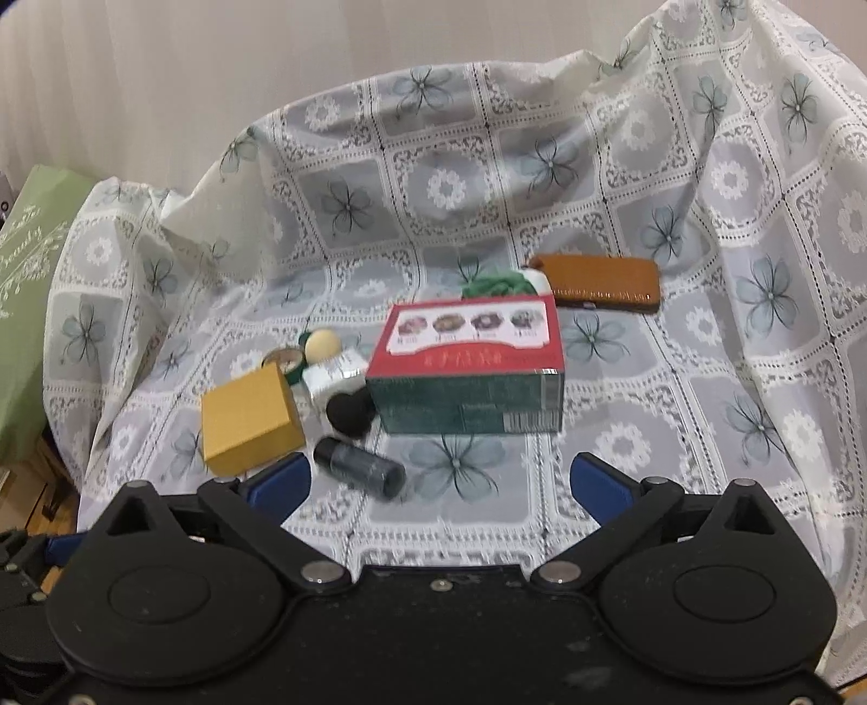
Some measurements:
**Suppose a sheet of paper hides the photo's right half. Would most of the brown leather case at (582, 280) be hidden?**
Yes

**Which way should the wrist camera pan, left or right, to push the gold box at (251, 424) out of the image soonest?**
Right

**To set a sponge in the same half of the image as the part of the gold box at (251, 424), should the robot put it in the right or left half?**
Left

